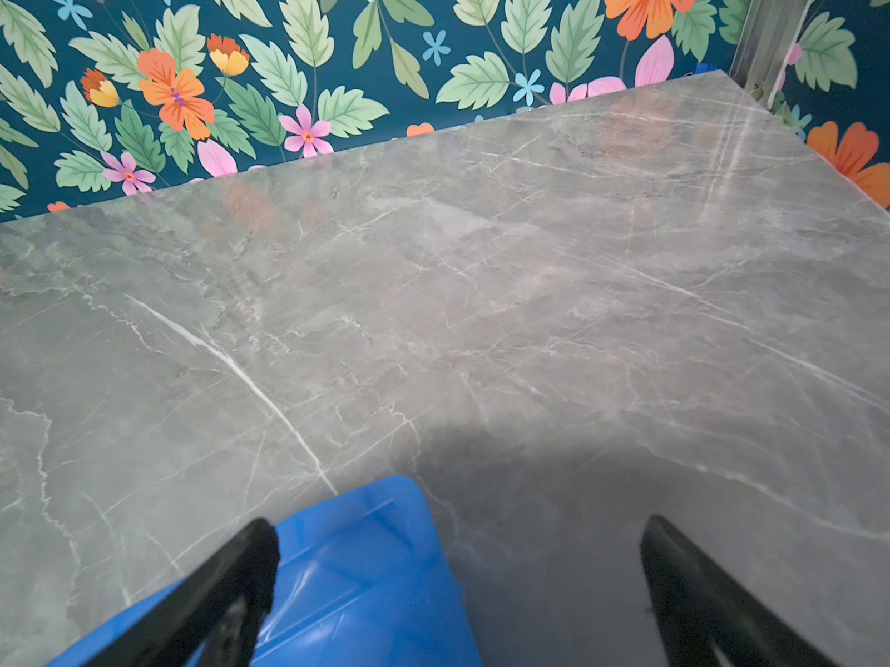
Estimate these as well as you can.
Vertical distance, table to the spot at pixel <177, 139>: 4cm
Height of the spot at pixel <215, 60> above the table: 9cm
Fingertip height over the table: 7cm
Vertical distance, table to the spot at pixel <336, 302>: 0cm
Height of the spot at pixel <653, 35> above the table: 4cm
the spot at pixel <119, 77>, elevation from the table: 10cm
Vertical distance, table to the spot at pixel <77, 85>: 10cm
